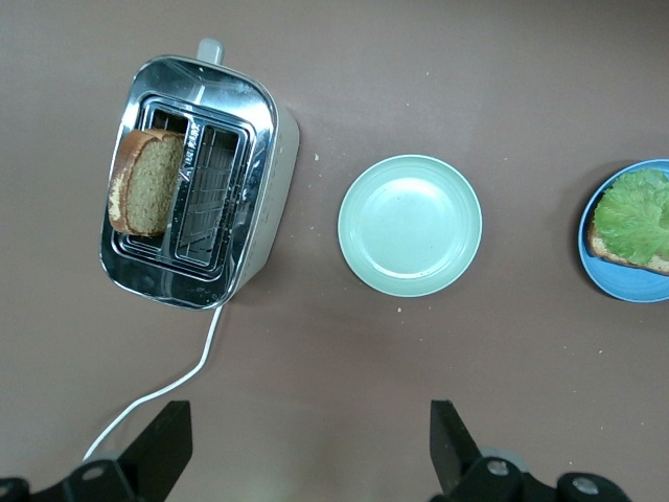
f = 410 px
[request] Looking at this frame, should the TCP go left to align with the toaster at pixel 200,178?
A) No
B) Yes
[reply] B
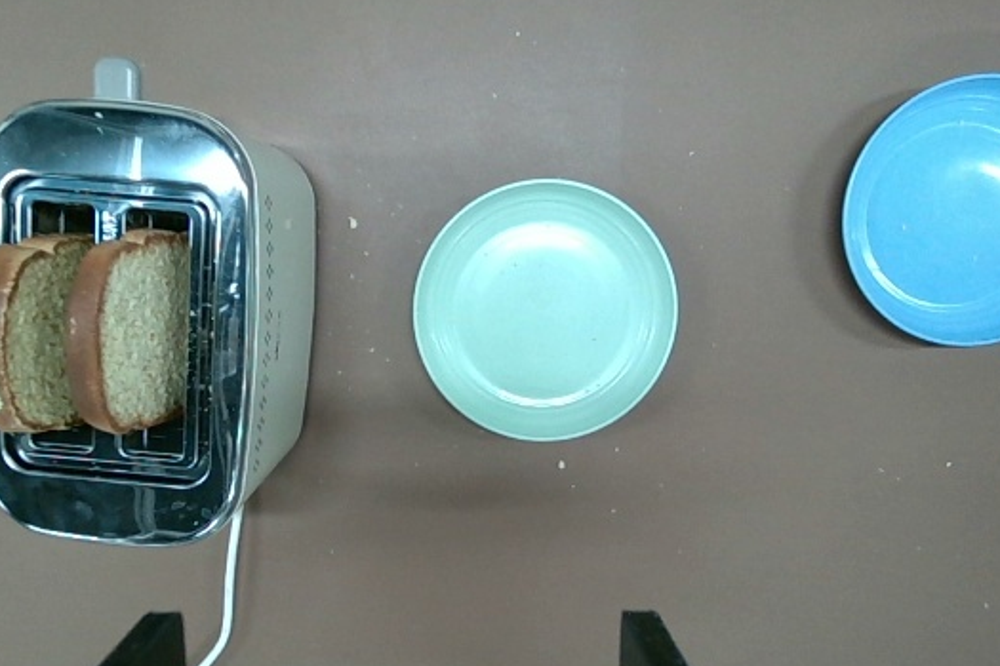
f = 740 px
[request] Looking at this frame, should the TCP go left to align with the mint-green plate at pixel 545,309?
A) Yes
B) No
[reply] B
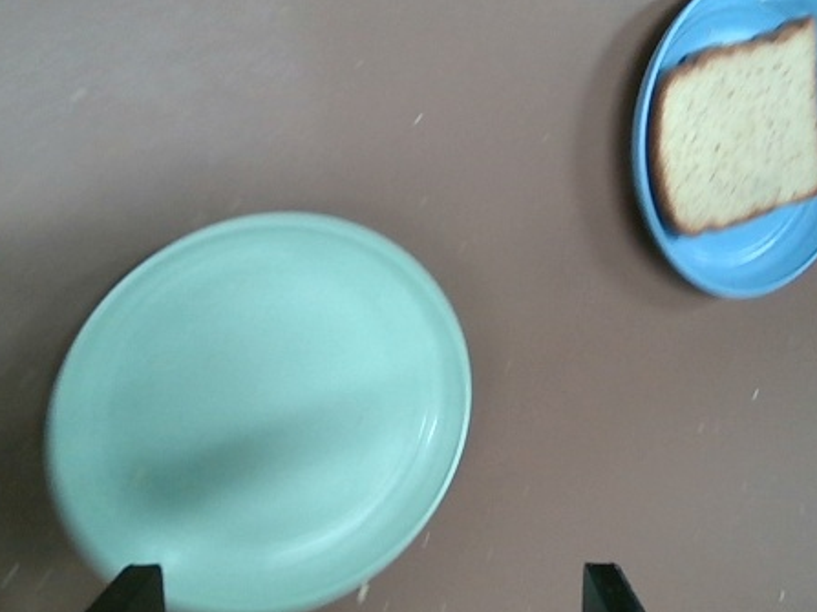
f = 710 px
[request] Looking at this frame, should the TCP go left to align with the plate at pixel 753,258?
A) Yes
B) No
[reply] B
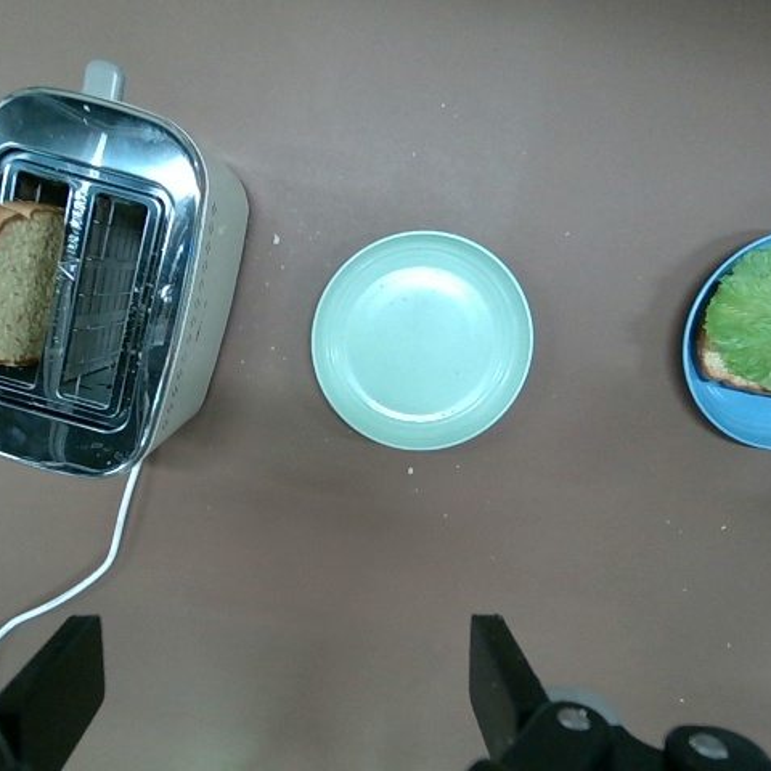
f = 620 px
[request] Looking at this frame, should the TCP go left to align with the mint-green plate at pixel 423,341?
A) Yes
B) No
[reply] B
